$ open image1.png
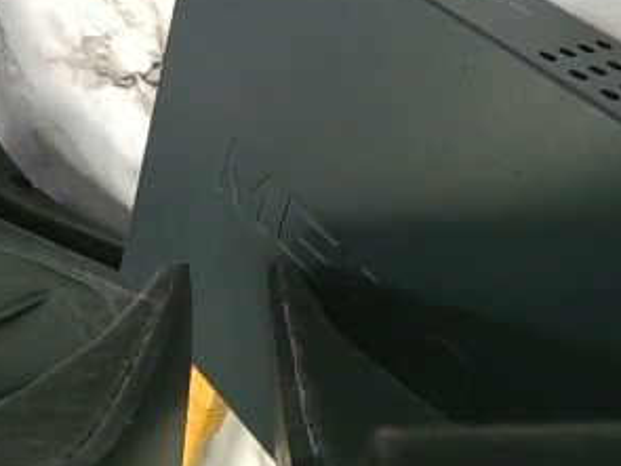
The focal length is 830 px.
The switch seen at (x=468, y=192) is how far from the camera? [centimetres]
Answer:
Approximately 11.6 cm.
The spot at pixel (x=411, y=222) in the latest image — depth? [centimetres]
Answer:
Approximately 12.5 cm.
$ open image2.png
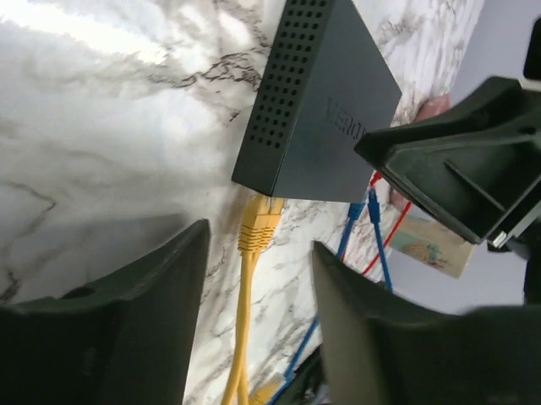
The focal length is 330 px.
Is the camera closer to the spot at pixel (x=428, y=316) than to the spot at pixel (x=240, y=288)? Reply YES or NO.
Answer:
YES.
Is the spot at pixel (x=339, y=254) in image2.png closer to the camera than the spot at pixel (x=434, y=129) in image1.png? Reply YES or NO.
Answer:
NO.
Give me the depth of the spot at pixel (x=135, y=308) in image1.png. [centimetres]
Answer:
Approximately 12.0 cm.
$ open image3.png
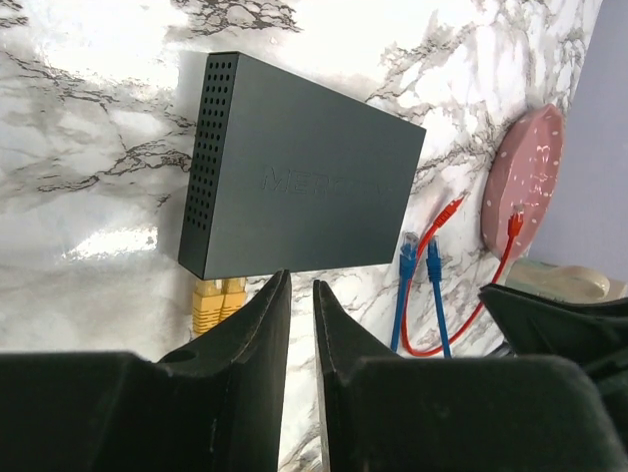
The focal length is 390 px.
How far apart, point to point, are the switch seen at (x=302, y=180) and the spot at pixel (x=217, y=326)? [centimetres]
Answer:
Approximately 11.8 cm.
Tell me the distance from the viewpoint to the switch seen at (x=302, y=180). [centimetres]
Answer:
Approximately 20.3 cm.
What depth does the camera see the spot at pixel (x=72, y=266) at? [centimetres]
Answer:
Approximately 16.1 cm.
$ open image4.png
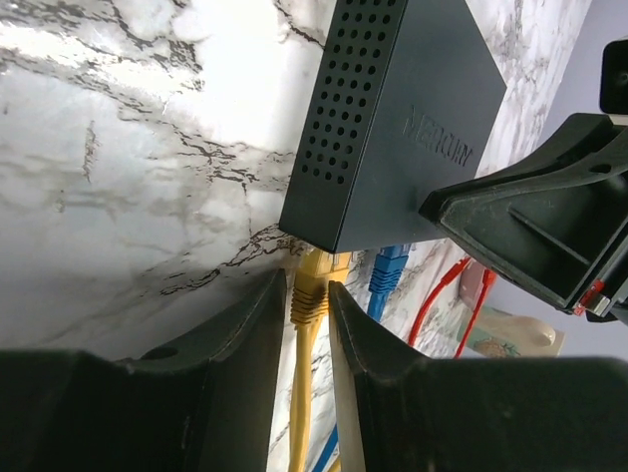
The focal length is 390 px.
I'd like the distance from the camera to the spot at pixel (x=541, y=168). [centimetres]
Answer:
Approximately 19.0 cm.
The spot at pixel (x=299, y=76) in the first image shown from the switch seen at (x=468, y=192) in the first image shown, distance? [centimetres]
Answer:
Approximately 3.6 cm.
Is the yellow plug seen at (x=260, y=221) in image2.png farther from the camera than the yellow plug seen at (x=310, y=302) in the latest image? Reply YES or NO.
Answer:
YES.
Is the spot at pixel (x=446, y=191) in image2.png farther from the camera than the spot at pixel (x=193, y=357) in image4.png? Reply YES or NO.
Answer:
YES.
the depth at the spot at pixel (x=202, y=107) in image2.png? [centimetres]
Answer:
Approximately 13.5 cm.
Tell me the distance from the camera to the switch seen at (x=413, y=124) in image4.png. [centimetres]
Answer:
Approximately 14.6 cm.
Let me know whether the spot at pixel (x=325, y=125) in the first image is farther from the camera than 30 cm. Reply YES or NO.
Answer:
NO.
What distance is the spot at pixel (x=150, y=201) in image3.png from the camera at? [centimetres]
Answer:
Approximately 17.6 cm.
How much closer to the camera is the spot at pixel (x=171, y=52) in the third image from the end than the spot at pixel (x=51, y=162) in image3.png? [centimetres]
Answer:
3.1 cm.
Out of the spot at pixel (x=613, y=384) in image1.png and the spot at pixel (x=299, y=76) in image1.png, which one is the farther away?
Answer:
The spot at pixel (x=299, y=76) in image1.png.
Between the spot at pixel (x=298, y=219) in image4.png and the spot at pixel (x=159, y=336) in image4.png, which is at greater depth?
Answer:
The spot at pixel (x=298, y=219) in image4.png.
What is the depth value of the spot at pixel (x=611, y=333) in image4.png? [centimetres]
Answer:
Approximately 61.6 cm.
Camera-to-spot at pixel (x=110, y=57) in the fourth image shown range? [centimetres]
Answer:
Approximately 7.8 cm.
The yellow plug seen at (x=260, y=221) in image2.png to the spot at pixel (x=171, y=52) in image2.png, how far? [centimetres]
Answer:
Approximately 8.9 cm.
